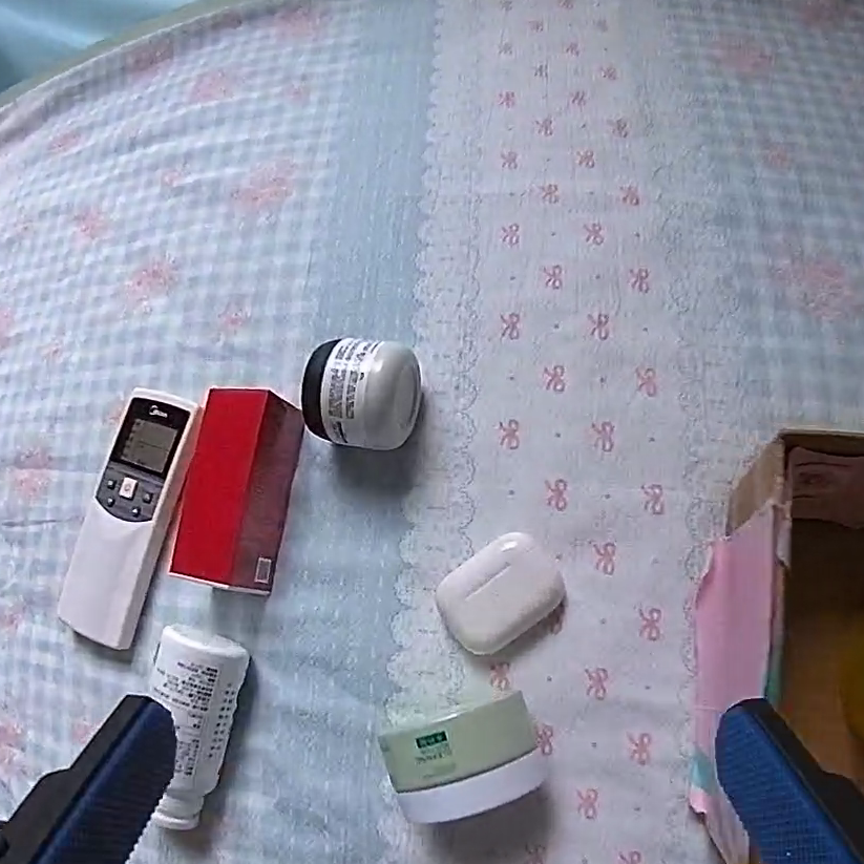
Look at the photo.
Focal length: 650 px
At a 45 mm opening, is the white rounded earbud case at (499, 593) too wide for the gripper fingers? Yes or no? yes
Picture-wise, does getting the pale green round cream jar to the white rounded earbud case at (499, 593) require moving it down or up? up
